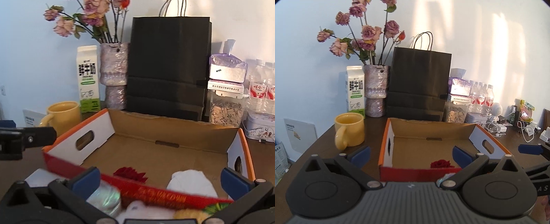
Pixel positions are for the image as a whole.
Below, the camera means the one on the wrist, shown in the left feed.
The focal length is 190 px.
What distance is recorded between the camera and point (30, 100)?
112.9 cm

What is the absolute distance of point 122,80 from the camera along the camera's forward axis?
0.626m

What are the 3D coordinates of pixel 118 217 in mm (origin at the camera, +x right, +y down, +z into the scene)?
(-27, 126, 198)

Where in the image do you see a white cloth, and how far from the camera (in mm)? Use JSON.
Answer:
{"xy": [191, 181], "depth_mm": 293}

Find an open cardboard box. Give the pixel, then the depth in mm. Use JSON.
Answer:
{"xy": [172, 134], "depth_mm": 424}

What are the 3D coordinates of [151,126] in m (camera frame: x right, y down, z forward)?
(0.034, 0.035, 0.439)

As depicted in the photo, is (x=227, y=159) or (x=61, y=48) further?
(x=61, y=48)

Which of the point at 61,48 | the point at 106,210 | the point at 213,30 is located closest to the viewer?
the point at 106,210

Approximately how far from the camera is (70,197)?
0.071 m

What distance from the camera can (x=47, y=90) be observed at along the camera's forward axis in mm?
1001

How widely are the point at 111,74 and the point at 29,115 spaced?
89.6 centimetres

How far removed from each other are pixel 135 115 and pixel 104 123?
8.0cm

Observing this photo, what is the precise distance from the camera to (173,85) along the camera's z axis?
0.546 m

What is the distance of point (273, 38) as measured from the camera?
0.449 meters

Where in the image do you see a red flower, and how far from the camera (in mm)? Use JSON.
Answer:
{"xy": [130, 173], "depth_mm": 287}

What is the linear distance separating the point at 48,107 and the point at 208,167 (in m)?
0.434

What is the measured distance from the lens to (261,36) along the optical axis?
0.469m

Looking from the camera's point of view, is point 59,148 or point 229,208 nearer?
point 229,208

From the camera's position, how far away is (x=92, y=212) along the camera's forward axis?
2.39 inches

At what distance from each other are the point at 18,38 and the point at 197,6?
1.160 metres
